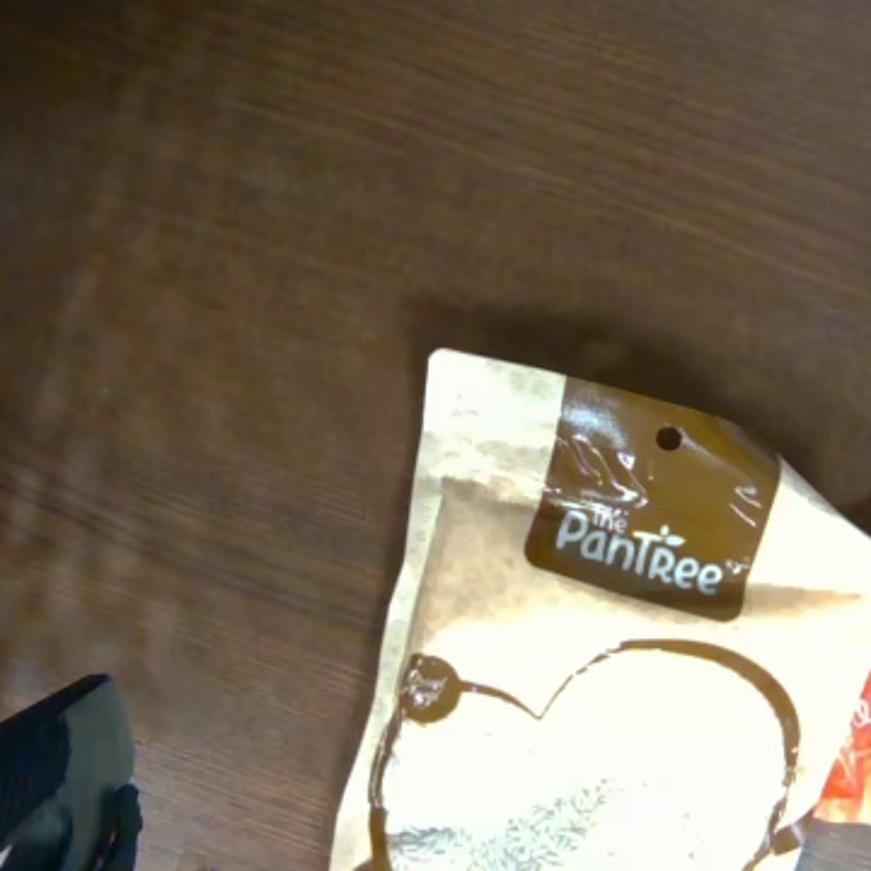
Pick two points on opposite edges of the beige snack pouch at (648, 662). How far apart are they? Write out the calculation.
Actual size ≈ 15.1 cm
Edge pixels: (390, 610), (854, 704)
Size in the image = √((854 − 390)² + (704 − 610)²) = 473 px
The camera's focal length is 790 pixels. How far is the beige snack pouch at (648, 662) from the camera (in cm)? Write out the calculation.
Distance = focal length × actual size / size in the image = 790 × 15.1 / 473 = 25.2 cm
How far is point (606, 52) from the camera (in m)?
0.277
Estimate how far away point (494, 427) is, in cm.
25.8
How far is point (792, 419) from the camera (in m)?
0.270
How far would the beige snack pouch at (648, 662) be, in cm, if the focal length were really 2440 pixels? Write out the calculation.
Distance = focal length × actual size / size in the image = 2440 × 15.1 / 473 = 77.9 cm
